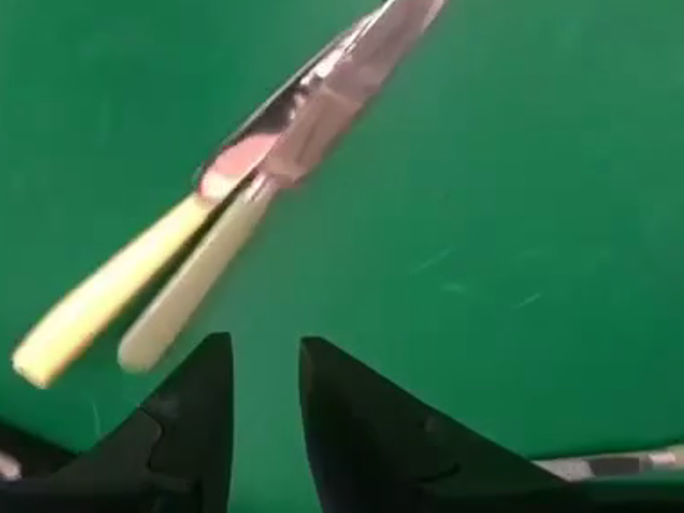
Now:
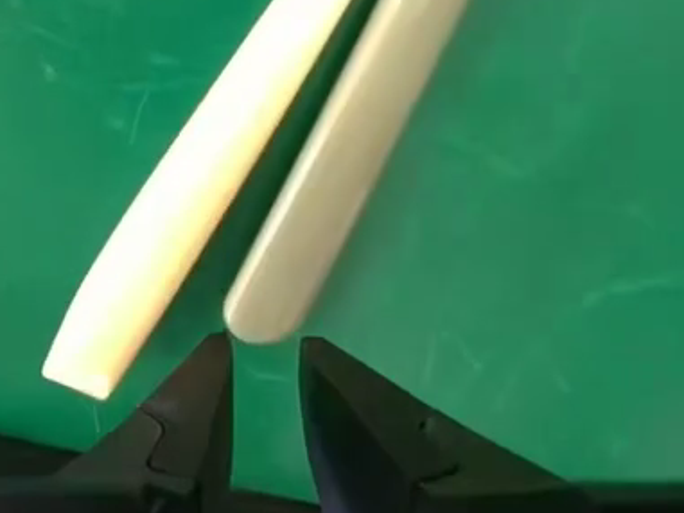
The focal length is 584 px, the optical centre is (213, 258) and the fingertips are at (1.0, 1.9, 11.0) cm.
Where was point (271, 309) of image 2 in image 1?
[147, 359]
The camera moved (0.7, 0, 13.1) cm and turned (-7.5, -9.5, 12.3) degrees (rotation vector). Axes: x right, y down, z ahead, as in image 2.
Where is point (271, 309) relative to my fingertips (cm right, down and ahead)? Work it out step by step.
Match in image 1: (147, 359)
Lens distortion: small
Corrected for the turn = (147, 359) rotated by (7.5, 9.5, -12.3) degrees = (258, 283)
Parallax in y = 283 - 309 = -26 px
Pixels from centre = 283 - 258 = 25 px
Depth = (focal length * move down - pixels from centre * move ahead) / parallax = (584 * 0 - 25 * 13.1) / (-26) = (0 - 327.5) / (-26) = -327.5 / (-26) = 12.6 cm
Right of the camera = (x - centre x) * depth / focal length = (271 - 213) * 12.6 / 584 = 1.3 cm
Down from the camera = (y - centre y) * depth / focal length = (309 - 258) * 12.6 / 584 = 1.1 cm
From the fingertips = (right, down, depth) - fingertips = (1.3, 1.1, 12.6) - (1.0, 1.9, 11.0) = (0.3, -0.8, 1.6) cm
Is that point where the fingertips would close? no
